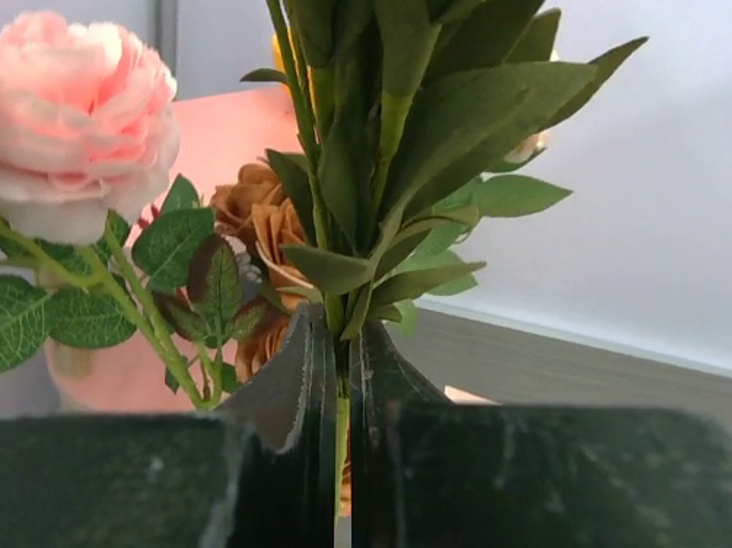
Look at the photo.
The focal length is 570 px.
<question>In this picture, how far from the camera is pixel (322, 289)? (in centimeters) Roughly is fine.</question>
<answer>12 centimeters</answer>
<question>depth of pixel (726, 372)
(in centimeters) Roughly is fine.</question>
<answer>93 centimeters</answer>
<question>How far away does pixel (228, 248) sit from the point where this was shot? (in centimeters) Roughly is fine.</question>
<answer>22 centimeters</answer>
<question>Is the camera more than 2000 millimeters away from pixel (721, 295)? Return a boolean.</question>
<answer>False</answer>
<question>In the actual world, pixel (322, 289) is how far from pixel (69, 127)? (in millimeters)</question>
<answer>85 millimeters</answer>
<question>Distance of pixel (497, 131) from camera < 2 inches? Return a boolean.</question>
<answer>False</answer>
